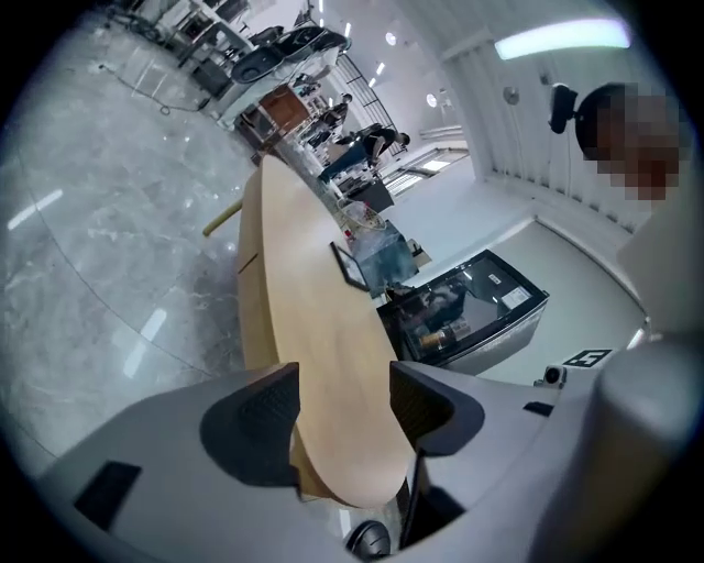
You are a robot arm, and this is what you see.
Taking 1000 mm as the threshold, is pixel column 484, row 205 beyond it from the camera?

Yes.

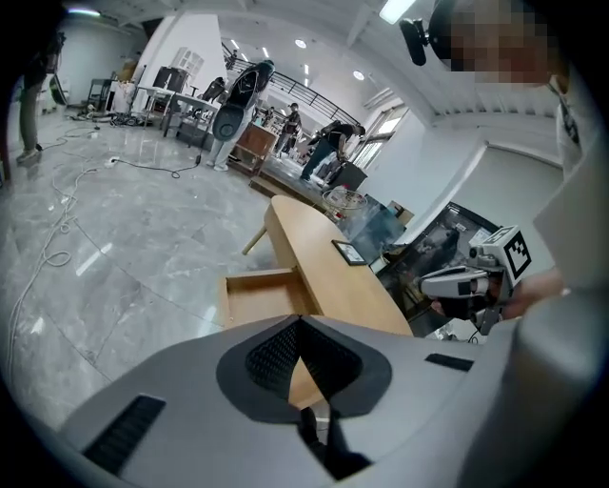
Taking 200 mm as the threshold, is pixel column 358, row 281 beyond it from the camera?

Yes.

